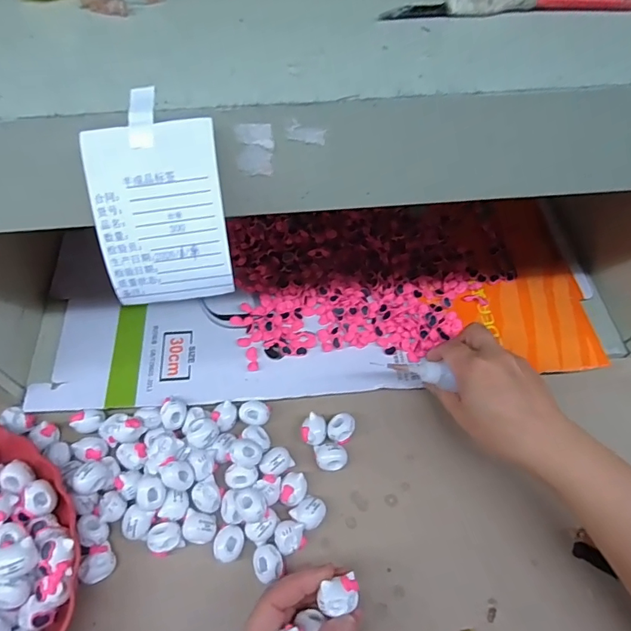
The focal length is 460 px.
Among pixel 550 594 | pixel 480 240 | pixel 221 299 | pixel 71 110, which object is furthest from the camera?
pixel 480 240

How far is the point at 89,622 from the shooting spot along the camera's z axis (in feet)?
1.050

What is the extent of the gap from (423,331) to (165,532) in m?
0.277

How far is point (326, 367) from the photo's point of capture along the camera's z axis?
41.9 centimetres

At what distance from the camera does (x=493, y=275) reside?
464 mm

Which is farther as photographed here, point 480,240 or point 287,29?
point 480,240

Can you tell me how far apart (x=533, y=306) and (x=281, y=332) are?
24.4 centimetres

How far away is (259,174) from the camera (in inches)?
8.41

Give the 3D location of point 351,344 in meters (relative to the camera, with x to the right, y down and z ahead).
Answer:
(0.034, 0.028, 0.427)

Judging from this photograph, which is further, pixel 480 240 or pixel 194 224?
pixel 480 240

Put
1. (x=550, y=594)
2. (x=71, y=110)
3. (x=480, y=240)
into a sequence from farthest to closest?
1. (x=480, y=240)
2. (x=550, y=594)
3. (x=71, y=110)

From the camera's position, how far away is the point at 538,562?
35.2 centimetres

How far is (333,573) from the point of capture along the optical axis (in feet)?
0.962

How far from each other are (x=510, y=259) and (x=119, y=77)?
0.408 meters

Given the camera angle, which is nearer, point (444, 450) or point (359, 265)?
point (444, 450)

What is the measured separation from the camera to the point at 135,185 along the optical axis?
0.184 metres

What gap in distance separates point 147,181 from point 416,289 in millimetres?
326

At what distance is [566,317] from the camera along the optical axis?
0.446 metres

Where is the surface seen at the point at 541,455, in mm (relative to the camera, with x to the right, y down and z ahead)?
(151, 94, 309)

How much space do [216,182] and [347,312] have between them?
26.5 centimetres

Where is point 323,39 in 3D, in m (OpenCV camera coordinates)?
(0.004, -0.125, 0.213)

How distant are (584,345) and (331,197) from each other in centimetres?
32.4

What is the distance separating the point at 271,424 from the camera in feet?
1.315
